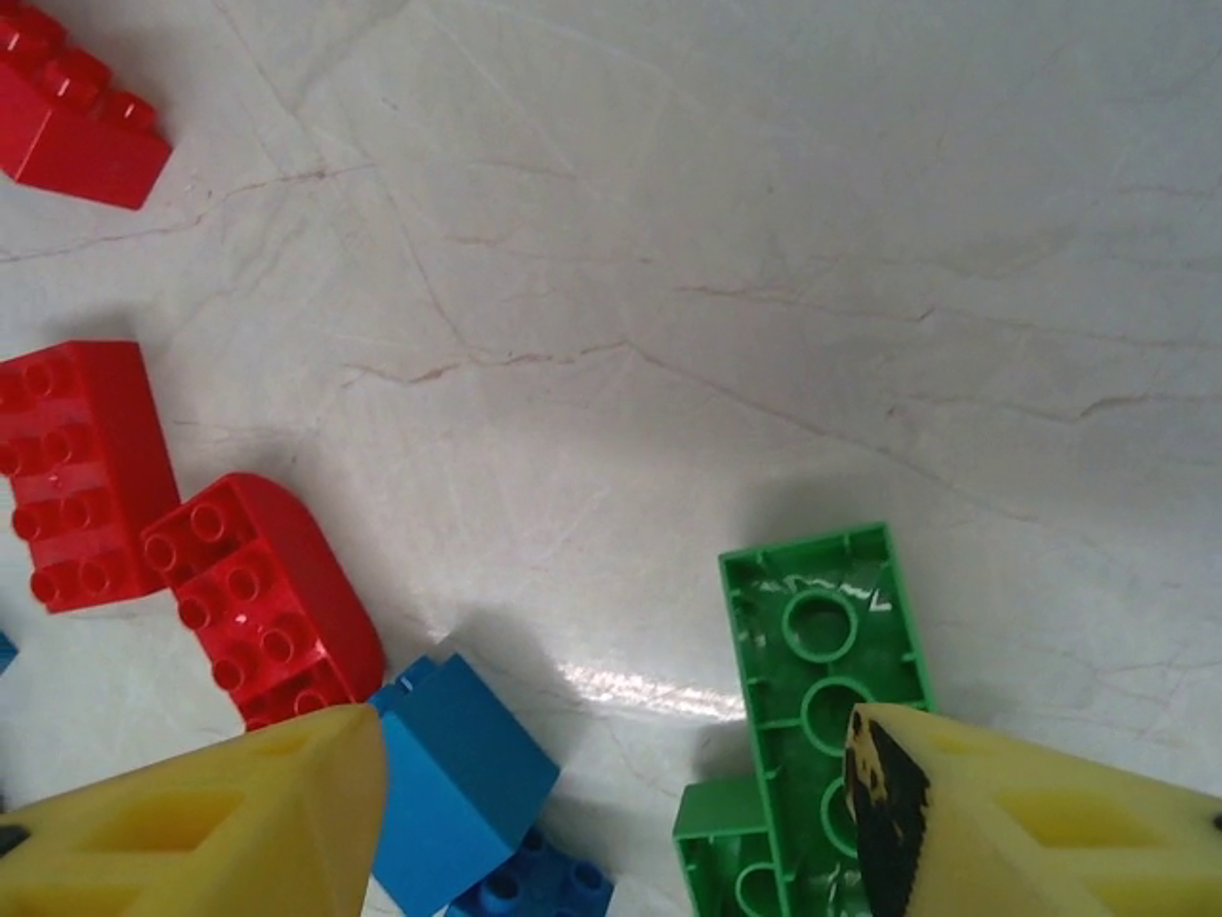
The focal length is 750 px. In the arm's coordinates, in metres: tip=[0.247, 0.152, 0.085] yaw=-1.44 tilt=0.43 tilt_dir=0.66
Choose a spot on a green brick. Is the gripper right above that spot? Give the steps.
Green brick: pixel (821, 640)
Going straight down, the gripper lands at: (688, 588)
Gap right in the picture ≈ 0.027 m
Gap up in the picture ≈ -0.003 m
Picture right, in the arm's axes = (cos(yaw), sin(yaw)) = (cos(-1.44), sin(-1.44)) = (0.130, -0.991)
Picture up, in the arm's axes = (-sin(yaw), cos(yaw)) = (0.991, 0.130)
Move = gap right × picture right + gap up × picture up = 0.027 × (0.130, -0.991) + (-0.003) × (0.991, 0.130) = (0.001, -0.027) m
New position = tip + move = (0.247, 0.152) + (0.001, -0.027) = (0.248, 0.125) m
Distance to move = √(0.001² + (-0.027)²) = 0.027 m
Lined up (within 0.02 m)? 0.027 ≥ 0.02, so no
